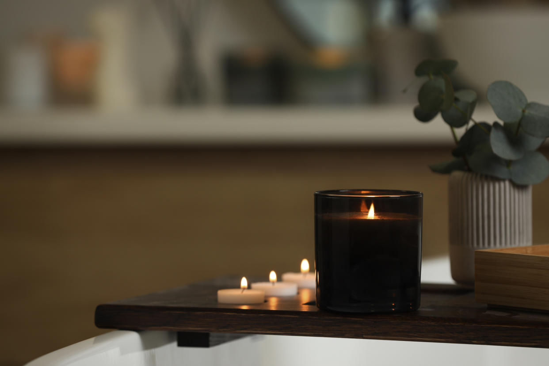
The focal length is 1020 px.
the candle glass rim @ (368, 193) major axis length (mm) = 89
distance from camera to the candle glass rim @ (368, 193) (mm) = 863
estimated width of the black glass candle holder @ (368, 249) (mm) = 83
